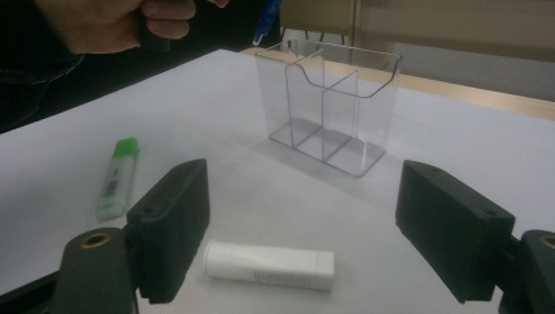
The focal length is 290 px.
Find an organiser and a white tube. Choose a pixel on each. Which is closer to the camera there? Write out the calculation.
Organiser: pixel (330, 104), depth ~ 24.6 cm
White tube: pixel (268, 266), depth ~ 18.8 cm
Depths: 18.8 < 24.6
Closer: white tube
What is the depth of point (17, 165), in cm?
34.7
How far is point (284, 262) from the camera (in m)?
0.19
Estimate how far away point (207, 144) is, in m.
0.34
